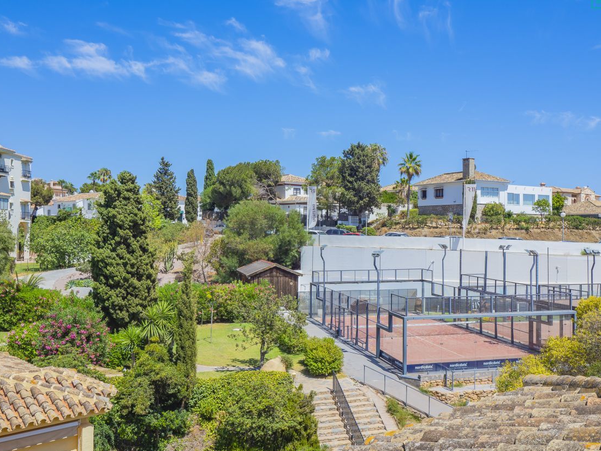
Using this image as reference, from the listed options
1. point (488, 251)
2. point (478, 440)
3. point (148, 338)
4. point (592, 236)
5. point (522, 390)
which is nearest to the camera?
point (478, 440)

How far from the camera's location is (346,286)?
38.8m

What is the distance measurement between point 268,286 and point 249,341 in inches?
248

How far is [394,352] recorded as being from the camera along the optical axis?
24735 millimetres

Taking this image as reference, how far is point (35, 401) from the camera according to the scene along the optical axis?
8734 mm

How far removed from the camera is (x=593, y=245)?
45882mm

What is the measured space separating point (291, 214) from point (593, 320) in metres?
33.2

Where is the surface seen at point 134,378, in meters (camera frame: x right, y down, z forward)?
(-5.34, 4.92, 16.80)

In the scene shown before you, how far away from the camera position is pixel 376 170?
211 ft

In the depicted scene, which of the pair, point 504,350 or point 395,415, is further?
point 504,350

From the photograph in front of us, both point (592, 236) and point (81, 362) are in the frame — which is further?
point (592, 236)

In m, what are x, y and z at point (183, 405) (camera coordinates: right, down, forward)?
(-4.04, 6.25, 18.04)

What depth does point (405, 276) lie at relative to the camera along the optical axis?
43560mm

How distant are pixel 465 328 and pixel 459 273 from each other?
1284 cm

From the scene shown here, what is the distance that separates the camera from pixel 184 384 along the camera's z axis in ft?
57.4

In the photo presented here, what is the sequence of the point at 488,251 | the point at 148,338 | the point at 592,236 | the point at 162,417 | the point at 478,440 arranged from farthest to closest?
1. the point at 592,236
2. the point at 488,251
3. the point at 148,338
4. the point at 162,417
5. the point at 478,440

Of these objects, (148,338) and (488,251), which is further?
(488,251)

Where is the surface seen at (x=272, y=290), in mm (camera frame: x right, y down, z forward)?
(-1710, 3910, 31233)

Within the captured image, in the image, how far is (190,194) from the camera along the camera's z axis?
257ft

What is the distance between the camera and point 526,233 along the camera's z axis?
185ft

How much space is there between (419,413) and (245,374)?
20.8 feet

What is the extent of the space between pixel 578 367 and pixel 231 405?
35.5 ft

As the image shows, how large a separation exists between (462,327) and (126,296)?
19.3 meters
